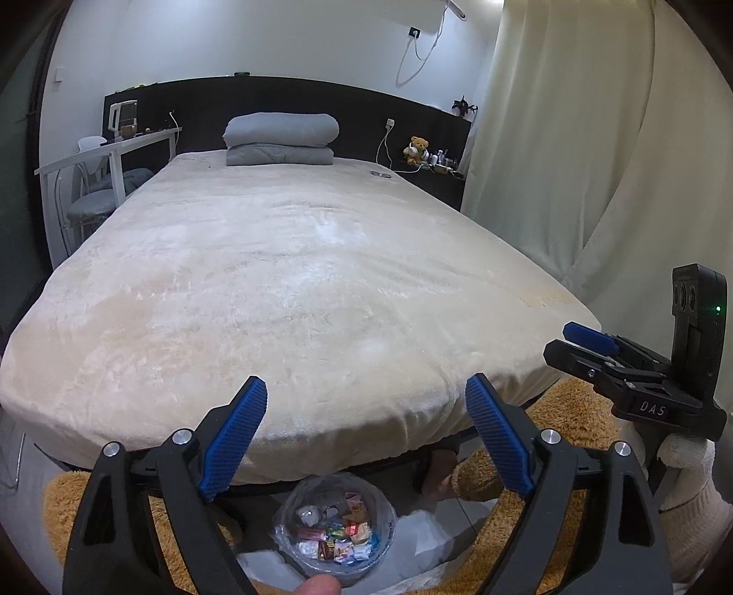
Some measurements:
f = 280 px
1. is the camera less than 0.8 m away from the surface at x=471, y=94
No
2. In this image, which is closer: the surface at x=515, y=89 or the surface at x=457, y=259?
The surface at x=457, y=259 is the nearer one.
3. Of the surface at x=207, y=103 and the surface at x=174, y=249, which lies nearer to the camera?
The surface at x=174, y=249.
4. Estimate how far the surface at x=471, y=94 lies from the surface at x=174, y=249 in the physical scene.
Approximately 2.70 m.
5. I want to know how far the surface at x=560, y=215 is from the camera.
It's about 1.24 m away.
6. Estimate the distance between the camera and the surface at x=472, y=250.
It's 0.85 m away.
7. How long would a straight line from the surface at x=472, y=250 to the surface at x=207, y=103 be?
Just about 1.92 m.
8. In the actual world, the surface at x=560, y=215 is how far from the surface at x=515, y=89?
I get 1.03 m.
